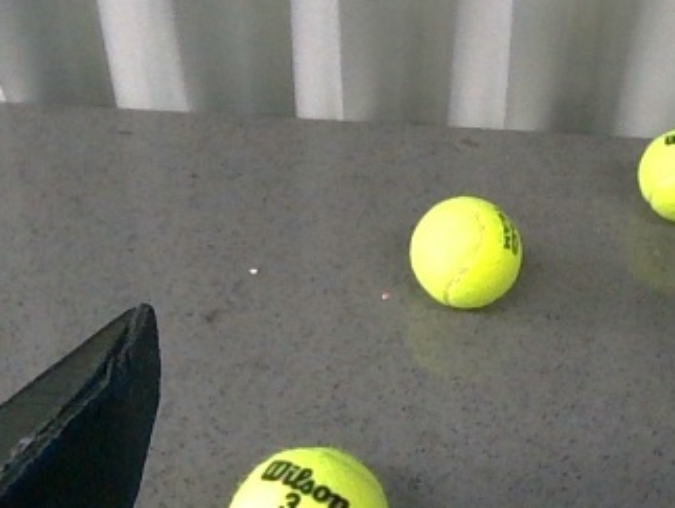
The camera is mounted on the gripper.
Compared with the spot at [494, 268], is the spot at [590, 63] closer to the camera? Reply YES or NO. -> NO
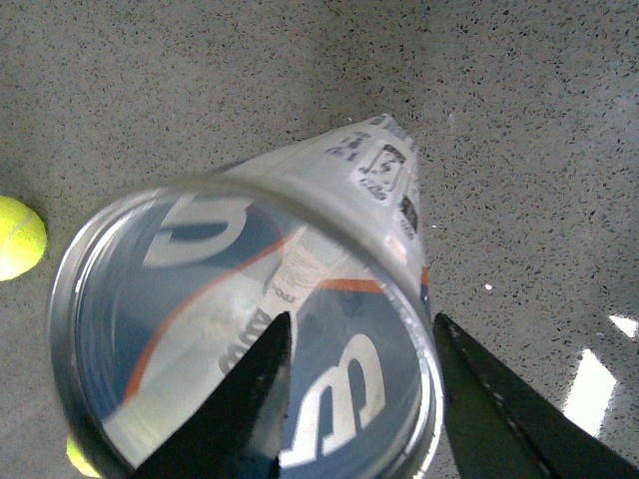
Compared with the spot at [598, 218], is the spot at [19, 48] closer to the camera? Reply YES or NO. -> NO
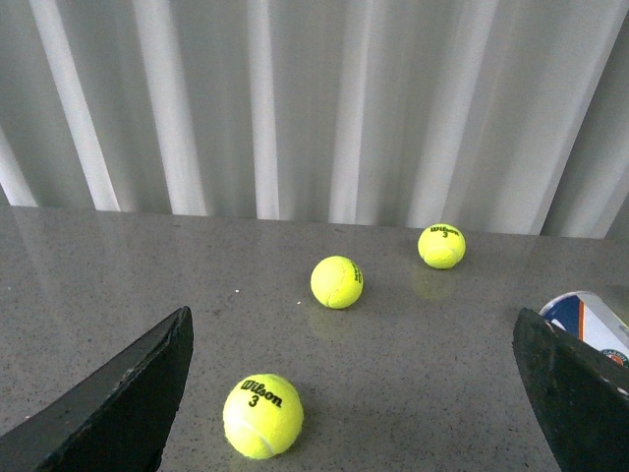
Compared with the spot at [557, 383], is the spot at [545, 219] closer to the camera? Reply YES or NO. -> NO
